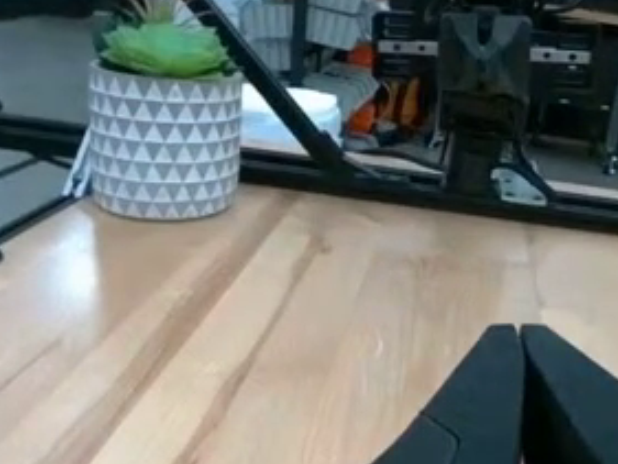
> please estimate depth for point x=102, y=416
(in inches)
15.6in.
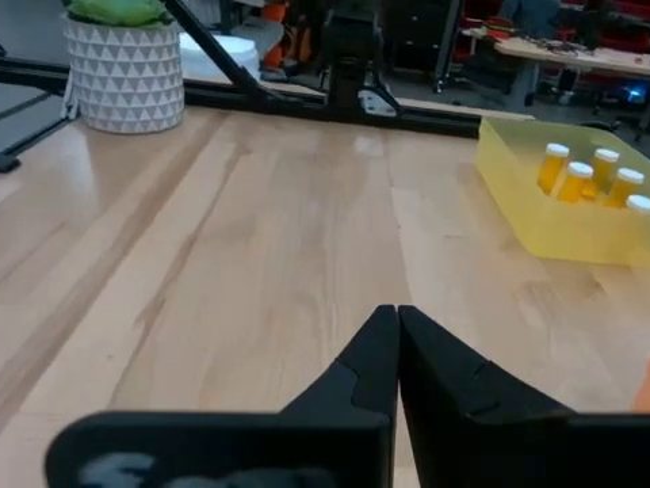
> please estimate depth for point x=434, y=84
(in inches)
146.8in.
